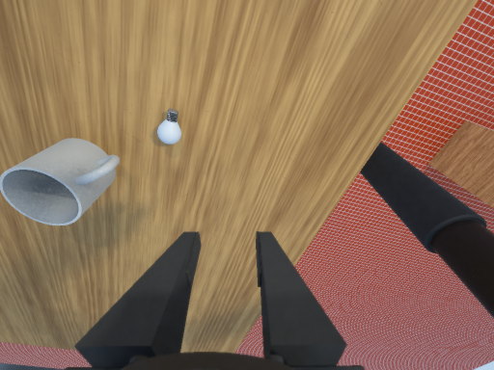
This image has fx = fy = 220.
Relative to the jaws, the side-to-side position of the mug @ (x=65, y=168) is 18.4 cm to the left.
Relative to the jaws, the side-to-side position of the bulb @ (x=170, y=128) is 7.6 cm to the left.
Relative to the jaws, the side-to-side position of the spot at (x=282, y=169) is 6.1 cm to the right.
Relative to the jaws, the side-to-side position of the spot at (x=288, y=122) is 6.2 cm to the right.
